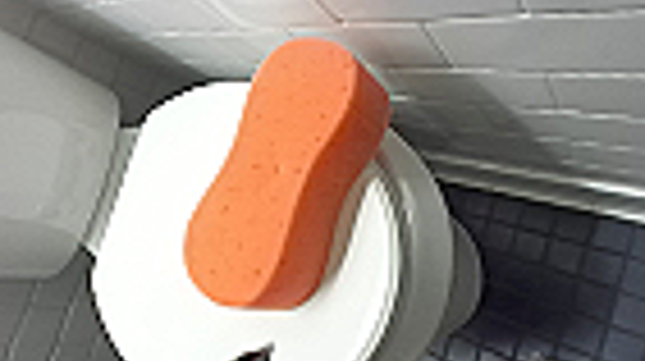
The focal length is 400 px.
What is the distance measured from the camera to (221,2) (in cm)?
41.1

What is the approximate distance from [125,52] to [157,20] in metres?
0.277

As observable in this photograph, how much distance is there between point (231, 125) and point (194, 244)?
170mm

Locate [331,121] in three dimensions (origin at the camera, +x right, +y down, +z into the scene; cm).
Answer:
(0.7, -4.4, 29.5)

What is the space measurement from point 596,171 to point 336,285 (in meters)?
0.392

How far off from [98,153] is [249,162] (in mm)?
410

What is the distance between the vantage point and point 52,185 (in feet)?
1.890

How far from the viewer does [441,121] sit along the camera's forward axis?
0.517 metres

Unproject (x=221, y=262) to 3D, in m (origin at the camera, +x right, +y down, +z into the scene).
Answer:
(-0.081, 0.066, 0.321)

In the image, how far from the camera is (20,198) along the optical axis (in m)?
0.550

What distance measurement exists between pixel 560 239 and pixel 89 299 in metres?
0.957

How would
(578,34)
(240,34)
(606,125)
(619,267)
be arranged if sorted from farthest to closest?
(619,267) > (240,34) > (606,125) > (578,34)

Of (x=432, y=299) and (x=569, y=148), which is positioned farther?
(x=569, y=148)

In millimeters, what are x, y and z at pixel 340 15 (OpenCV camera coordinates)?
(16, -143, 350)

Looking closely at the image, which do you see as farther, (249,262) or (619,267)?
(619,267)

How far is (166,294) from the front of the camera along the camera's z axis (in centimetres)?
45.7

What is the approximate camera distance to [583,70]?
0.983 ft

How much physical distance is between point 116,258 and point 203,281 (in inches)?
10.81

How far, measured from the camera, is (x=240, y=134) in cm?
34.9

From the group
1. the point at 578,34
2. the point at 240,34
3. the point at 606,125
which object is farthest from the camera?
the point at 240,34

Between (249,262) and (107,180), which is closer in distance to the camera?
(249,262)

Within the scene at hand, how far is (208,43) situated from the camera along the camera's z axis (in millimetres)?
546

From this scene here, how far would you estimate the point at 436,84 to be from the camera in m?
0.414
